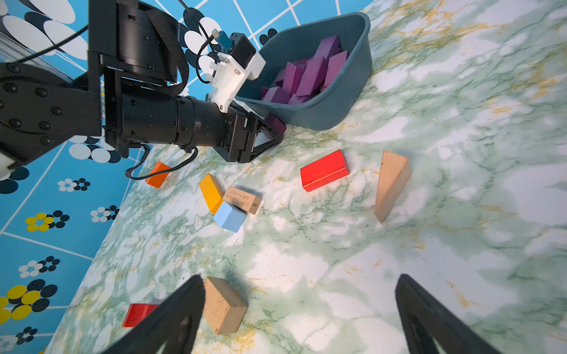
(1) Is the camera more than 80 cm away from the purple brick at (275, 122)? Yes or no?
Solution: No
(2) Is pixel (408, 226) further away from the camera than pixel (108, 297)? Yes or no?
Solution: No
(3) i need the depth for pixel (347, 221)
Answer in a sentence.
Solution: It's roughly 21.9 cm from the lens.
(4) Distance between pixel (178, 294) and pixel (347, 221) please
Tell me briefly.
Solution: Approximately 17.5 cm.
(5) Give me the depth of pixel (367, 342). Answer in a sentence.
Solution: That's 16.3 cm.
